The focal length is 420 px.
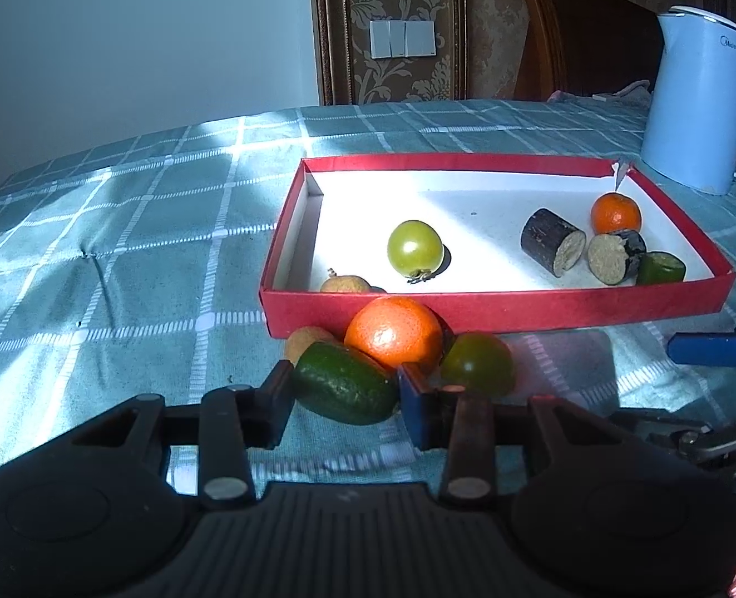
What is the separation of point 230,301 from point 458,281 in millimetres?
144

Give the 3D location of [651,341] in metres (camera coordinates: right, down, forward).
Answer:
(0.173, 0.029, 0.210)

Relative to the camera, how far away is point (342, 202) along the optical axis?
0.342 metres

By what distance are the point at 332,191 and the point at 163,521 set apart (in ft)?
1.079

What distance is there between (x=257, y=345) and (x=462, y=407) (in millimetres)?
151

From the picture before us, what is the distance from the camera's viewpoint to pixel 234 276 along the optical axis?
0.269 meters

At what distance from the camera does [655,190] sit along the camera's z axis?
30.2 cm

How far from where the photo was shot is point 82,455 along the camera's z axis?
6.0 centimetres

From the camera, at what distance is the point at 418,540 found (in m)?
0.051

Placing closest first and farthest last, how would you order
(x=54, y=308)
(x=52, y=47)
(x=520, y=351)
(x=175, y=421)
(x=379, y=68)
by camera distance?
(x=175, y=421) → (x=520, y=351) → (x=54, y=308) → (x=52, y=47) → (x=379, y=68)

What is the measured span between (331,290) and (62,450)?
158 millimetres

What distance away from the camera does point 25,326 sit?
8.87 inches

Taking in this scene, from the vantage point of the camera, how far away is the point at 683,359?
189mm

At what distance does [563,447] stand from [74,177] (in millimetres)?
601

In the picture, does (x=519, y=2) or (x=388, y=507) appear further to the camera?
(x=519, y=2)

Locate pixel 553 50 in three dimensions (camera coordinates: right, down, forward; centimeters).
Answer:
(52.6, -67.3, 91.5)

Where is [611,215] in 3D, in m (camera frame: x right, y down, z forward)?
(0.185, -0.060, 0.271)

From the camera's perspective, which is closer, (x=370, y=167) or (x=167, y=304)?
(x=167, y=304)

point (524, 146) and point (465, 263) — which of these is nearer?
point (465, 263)

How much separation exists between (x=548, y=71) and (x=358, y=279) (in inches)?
42.34

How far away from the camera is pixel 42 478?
5.0cm

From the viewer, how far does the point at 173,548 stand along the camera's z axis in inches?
1.82

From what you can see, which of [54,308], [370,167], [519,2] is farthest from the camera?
[519,2]
